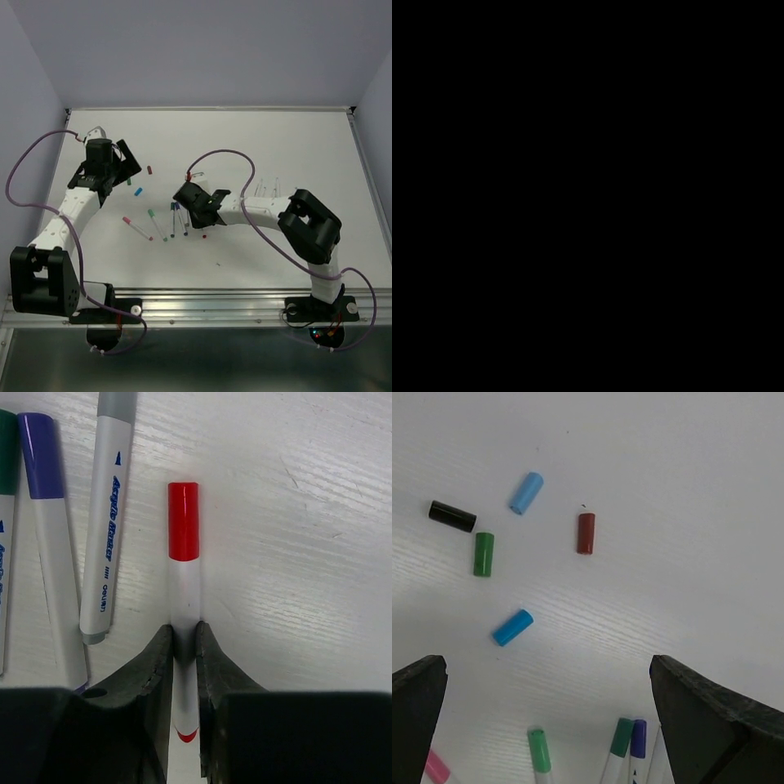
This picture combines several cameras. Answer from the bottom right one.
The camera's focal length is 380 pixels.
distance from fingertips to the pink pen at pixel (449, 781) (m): 0.17
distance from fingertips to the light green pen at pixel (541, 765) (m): 0.17
